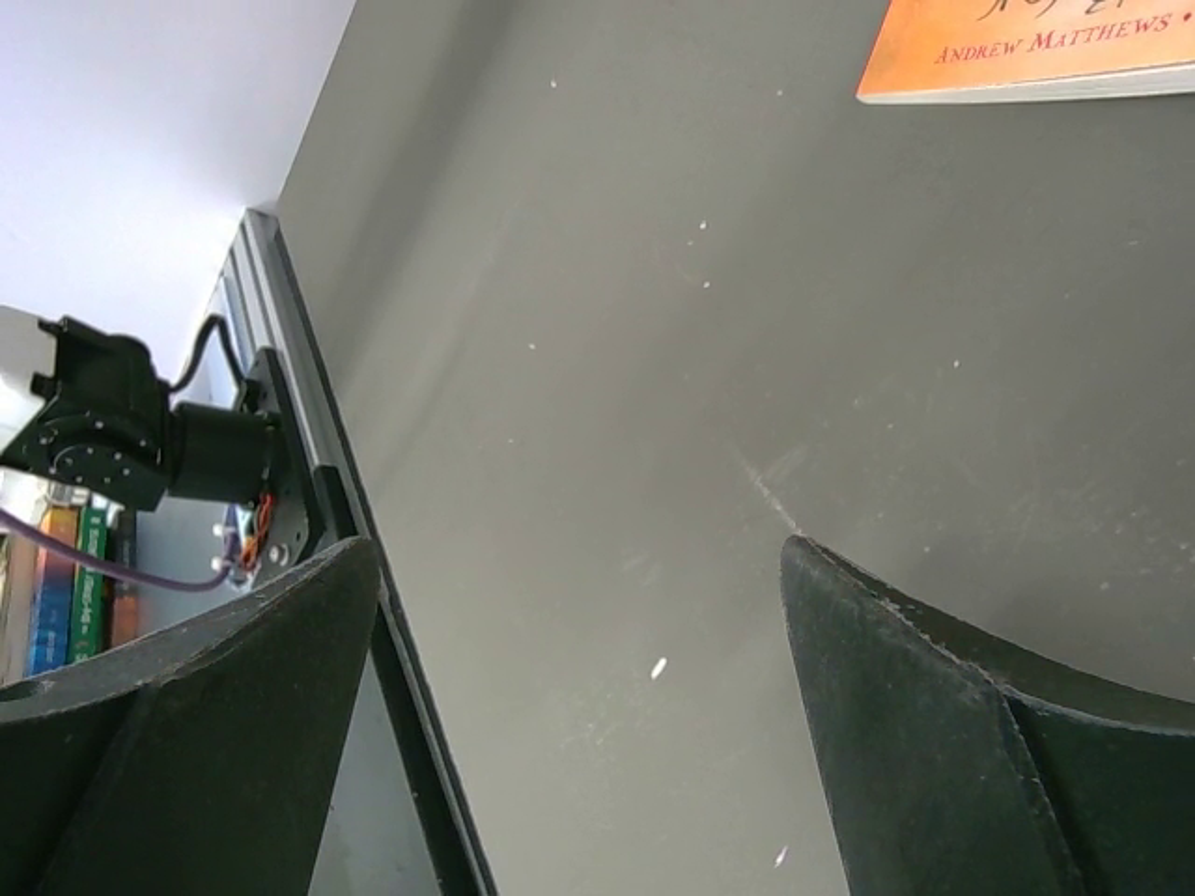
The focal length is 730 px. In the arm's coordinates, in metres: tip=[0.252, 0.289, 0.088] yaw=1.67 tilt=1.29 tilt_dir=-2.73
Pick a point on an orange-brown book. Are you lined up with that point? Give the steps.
Orange-brown book: at (943, 51)
Going straight down, the gripper lands at: (785, 582)
Offset right in the picture ~ 0.064 m
Offset up in the picture ~ 0.126 m
Picture right, in the arm's axes = (cos(yaw), sin(yaw)) = (cos(1.67), sin(1.67)) = (-0.099, 0.995)
Picture up, in the arm's axes = (-sin(yaw), cos(yaw)) = (-0.995, -0.099)
Move = offset right * picture right + offset up * picture up = 0.064 * (-0.099, 0.995) + 0.126 * (-0.995, -0.099) = (-0.132, 0.051) m
Target = tip + move = (0.252, 0.289) + (-0.132, 0.051) = (0.120, 0.340) m
Length of the move = sqrt((-0.132)**2 + 0.051**2) = 0.142 m
Lined up (within 0.02 m)? 0.142 >= 0.02, so no
